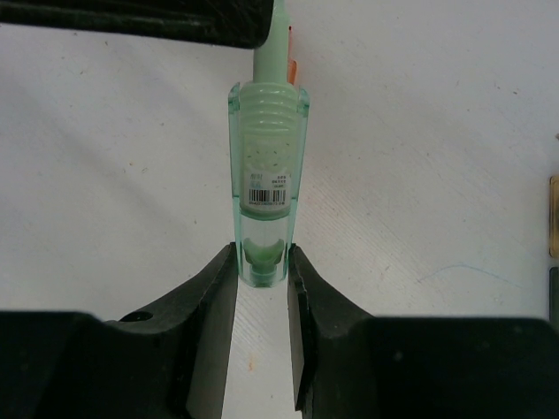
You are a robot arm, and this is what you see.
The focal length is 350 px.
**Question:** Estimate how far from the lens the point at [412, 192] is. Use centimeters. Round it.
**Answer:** approximately 31 cm

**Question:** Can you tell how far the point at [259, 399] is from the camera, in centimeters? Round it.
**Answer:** approximately 30 cm

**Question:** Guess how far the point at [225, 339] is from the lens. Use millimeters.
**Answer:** approximately 114 mm

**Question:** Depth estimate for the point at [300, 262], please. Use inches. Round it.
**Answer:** approximately 5 in

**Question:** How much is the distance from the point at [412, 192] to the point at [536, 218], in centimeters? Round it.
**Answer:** approximately 11 cm

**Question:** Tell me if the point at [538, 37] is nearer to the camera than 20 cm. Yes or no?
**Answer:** no

